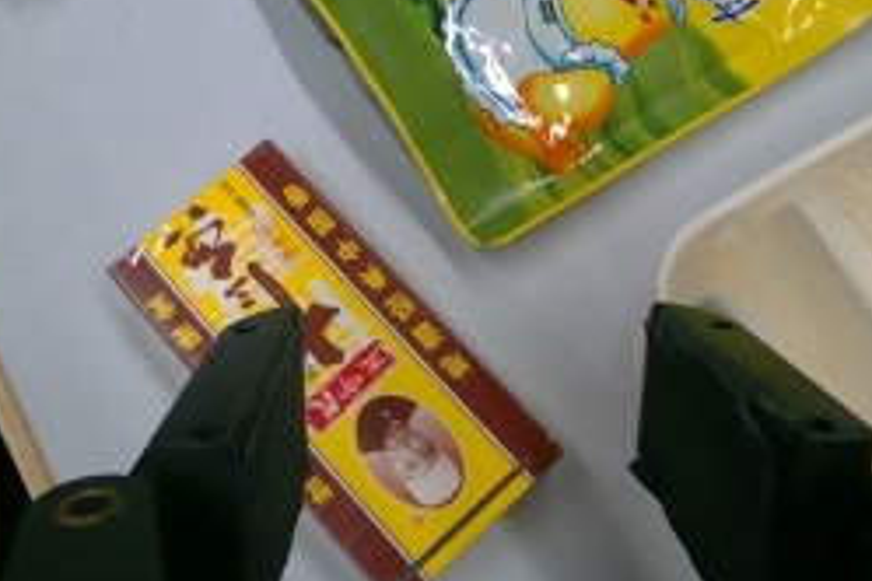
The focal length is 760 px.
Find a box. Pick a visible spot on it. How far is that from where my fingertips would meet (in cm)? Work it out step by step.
Where the fingertips would meet: at (469, 367), depth ≈ 11.2 cm
Box: at (432, 449), depth ≈ 19.5 cm
Forward = object depth - fingertip depth = 19.5 - 11.2 = 8.3 cm
Right of the fingertips ≈ -0.3 cm
Down from the fingertips ≈ 2.7 cm
Distance = √(forward² + right² + down²) = √(8.3² + (-0.3)² + 2.7²) = 8.7 cm
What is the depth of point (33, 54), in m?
0.25
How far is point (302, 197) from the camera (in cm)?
21.3
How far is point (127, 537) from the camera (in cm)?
6.3
